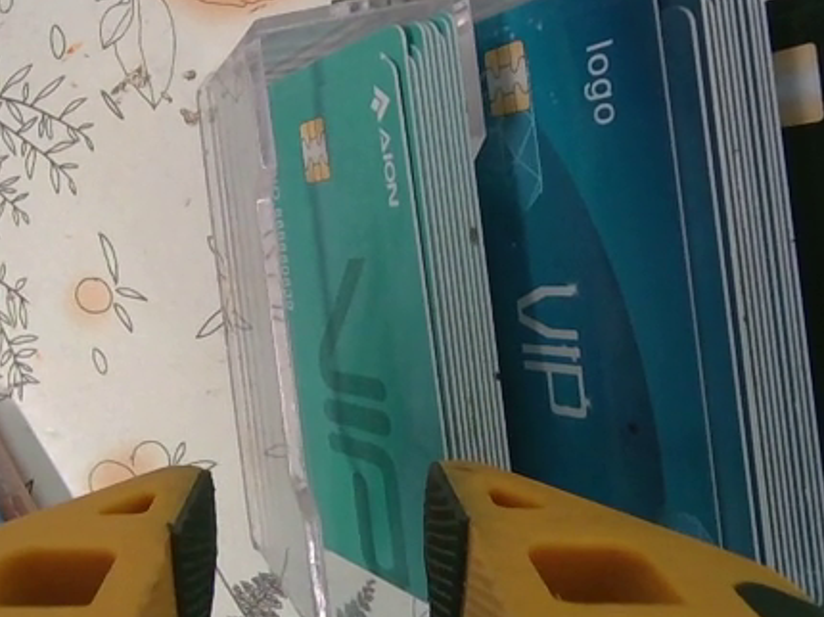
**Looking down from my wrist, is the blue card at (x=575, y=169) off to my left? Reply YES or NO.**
NO

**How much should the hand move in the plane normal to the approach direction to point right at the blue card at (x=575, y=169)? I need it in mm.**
Move 38 mm to the right and 30 mm up.

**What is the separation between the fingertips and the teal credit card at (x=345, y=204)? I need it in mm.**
roughly 54 mm

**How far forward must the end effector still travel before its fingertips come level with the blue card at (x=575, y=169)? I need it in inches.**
Around 1.4 in to go.

